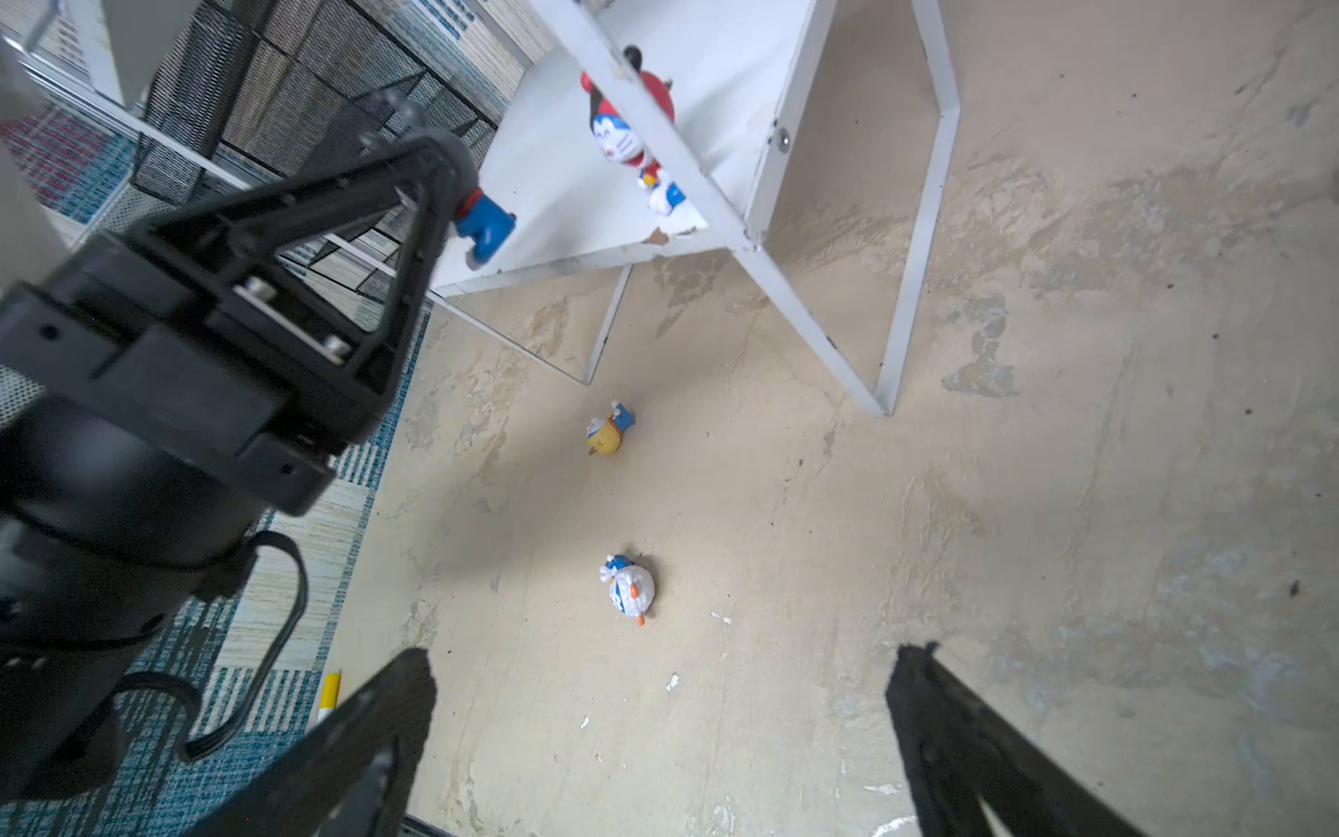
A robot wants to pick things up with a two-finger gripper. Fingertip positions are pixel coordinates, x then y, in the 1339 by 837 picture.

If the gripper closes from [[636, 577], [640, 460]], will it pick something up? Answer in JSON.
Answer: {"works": false, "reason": "finger_hits_object"}

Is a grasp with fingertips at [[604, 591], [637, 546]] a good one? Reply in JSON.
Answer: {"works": true}

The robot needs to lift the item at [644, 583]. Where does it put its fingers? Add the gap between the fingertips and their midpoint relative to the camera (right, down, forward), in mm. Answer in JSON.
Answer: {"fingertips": [[616, 619], [658, 548]], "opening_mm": 55, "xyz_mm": [-17, 112, 330]}

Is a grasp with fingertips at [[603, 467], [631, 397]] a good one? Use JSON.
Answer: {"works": true}

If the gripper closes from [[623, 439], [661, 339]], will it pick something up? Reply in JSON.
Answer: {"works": false, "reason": "finger_hits_object"}

